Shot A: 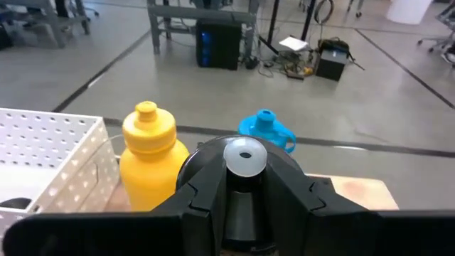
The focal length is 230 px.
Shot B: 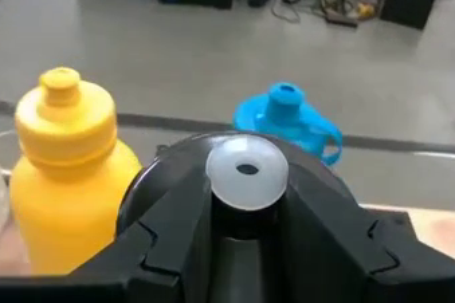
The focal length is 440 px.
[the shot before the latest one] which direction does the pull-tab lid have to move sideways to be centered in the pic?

right

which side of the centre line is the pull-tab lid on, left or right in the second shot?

left

